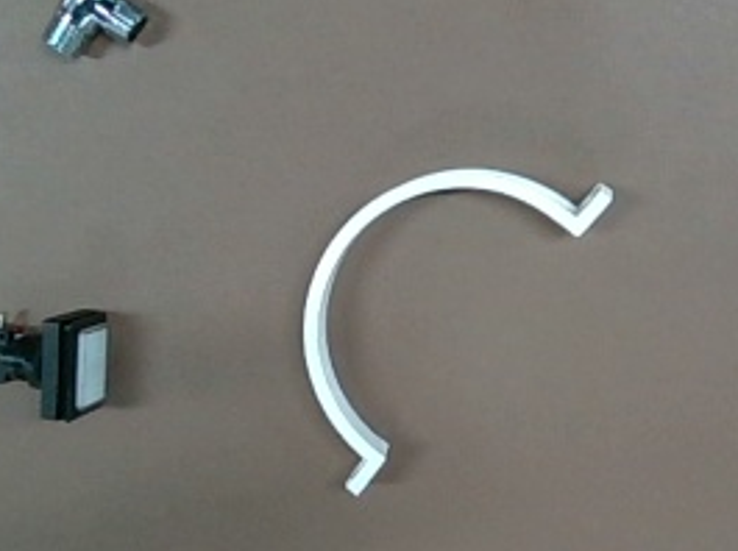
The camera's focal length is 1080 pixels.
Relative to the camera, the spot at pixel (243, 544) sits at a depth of 0.583 metres.
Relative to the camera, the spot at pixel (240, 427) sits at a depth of 0.573 metres.
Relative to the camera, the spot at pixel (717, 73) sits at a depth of 0.515 metres.
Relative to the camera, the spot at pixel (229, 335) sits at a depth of 0.566 metres.
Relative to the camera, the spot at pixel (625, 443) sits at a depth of 0.549 metres.
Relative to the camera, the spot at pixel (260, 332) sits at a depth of 0.564 metres.
